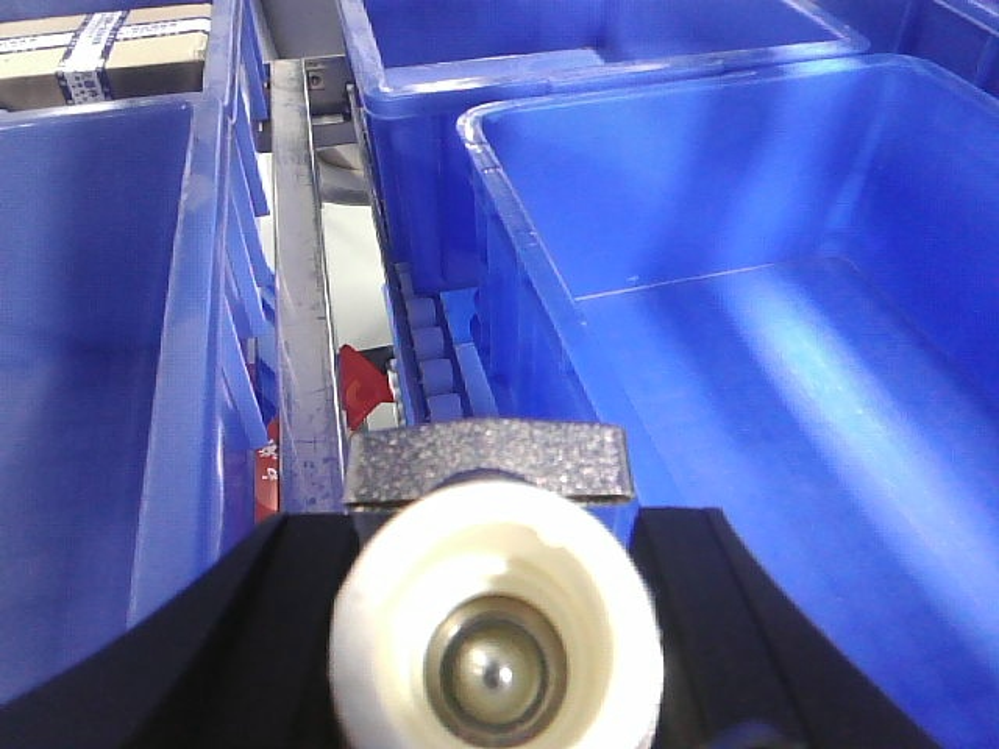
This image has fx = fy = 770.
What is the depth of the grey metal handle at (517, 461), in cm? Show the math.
Physical size ≈ 3.8 cm
Edges: (347, 468), (628, 458)
Size in the image = √((628 − 347)² + (468 − 458)²) = 281 px
Distance from the camera = focal length × physical size / size in the image = 770 × 3.8 / 281 = 10.4 cm
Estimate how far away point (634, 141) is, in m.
0.510
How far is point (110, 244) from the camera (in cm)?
48.8
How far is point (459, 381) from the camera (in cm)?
53.0
